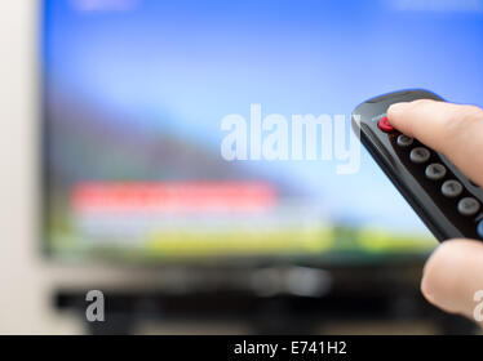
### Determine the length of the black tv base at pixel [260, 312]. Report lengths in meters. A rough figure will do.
Approximately 0.8 meters.

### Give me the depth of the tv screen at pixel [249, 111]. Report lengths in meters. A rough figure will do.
Approximately 1.6 meters.

